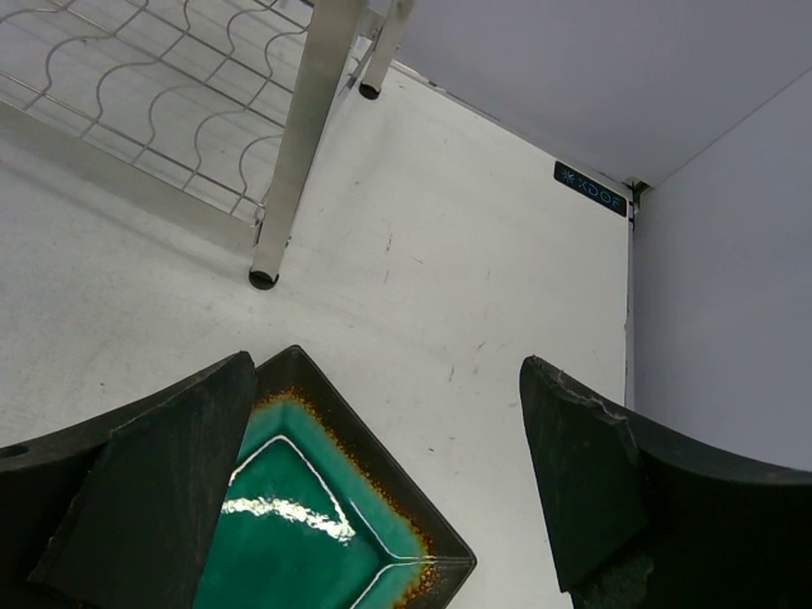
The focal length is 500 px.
<question>how far left-right is the dark teal plate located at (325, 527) relative to the hand
(Unit: cm)</question>
<answer>5 centimeters to the left.</answer>
<question>What is the depth value of the dark teal plate, in cm?</question>
<answer>About 33 centimeters.</answer>
